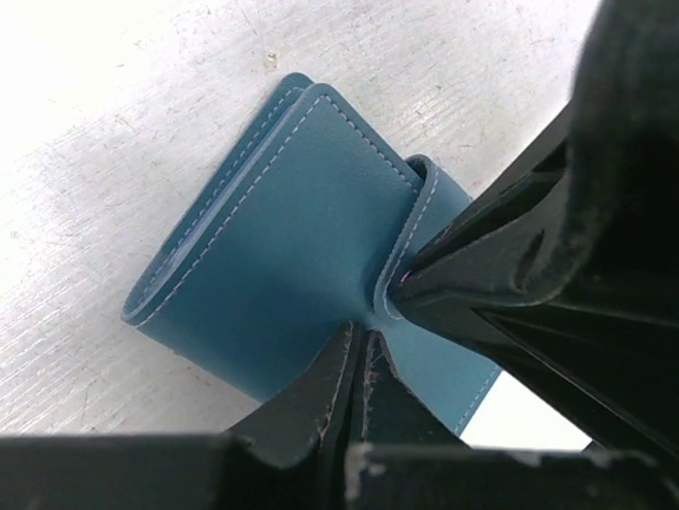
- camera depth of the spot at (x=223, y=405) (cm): 15.2
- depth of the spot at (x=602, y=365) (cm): 9.3
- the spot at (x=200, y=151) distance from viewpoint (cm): 14.1
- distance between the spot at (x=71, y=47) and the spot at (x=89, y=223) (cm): 3.9
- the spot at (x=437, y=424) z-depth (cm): 8.1
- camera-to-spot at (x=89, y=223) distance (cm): 13.3
